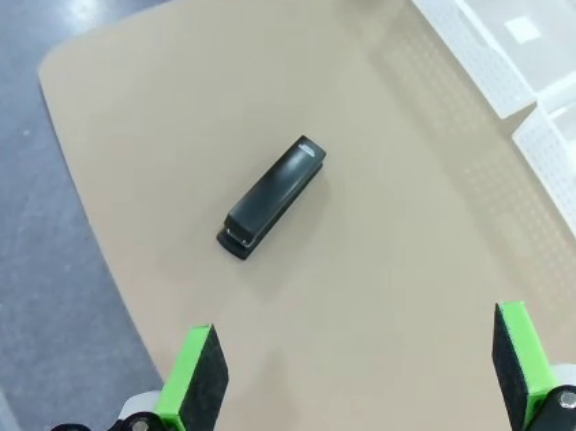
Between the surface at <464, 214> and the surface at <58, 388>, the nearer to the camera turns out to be the surface at <464, 214>.
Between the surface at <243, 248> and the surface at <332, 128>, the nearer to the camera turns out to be the surface at <243, 248>.
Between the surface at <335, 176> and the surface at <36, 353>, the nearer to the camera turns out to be the surface at <335, 176>.
